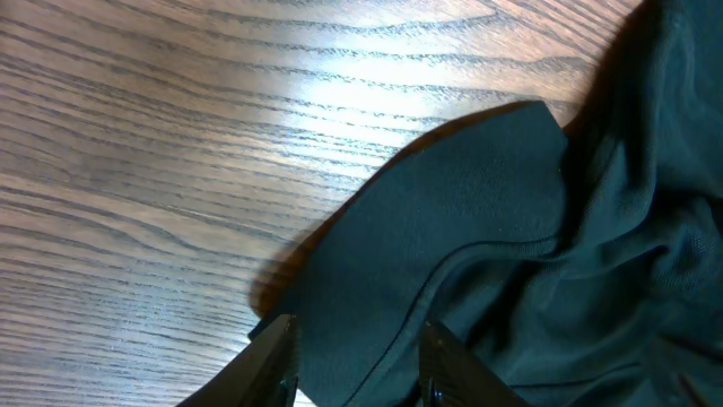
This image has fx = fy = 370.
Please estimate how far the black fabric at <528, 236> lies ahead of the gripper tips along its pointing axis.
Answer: 80 millimetres.
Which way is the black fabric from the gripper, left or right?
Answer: Right.
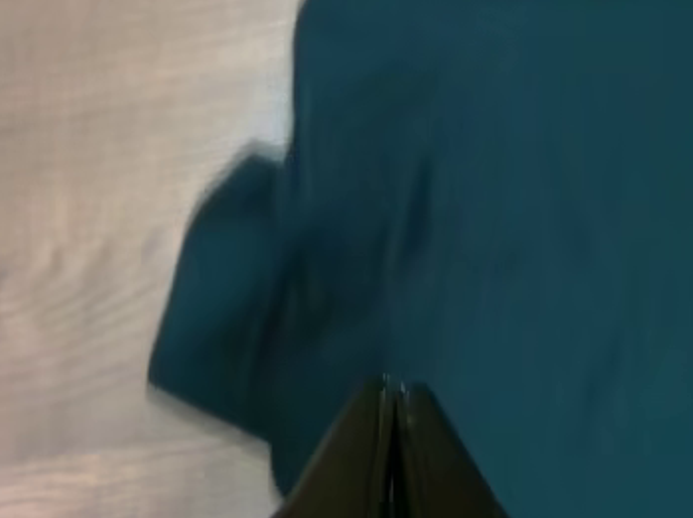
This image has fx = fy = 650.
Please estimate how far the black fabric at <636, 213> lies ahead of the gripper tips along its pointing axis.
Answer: 277 millimetres.
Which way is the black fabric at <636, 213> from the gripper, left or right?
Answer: Right.
